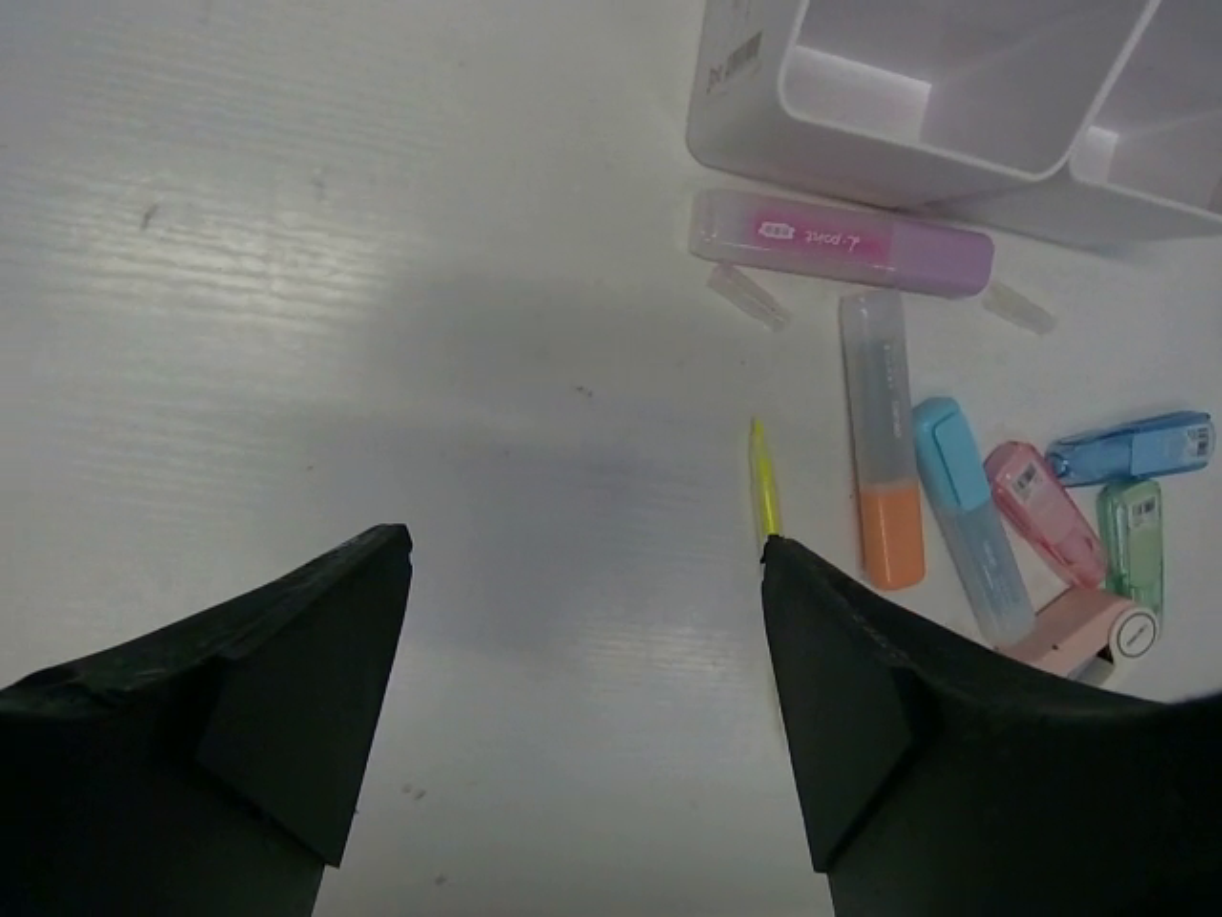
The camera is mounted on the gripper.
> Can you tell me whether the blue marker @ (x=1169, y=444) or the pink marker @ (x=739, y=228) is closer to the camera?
the pink marker
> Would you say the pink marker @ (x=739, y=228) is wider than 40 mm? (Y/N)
N
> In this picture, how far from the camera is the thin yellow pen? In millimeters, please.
approximately 288 mm
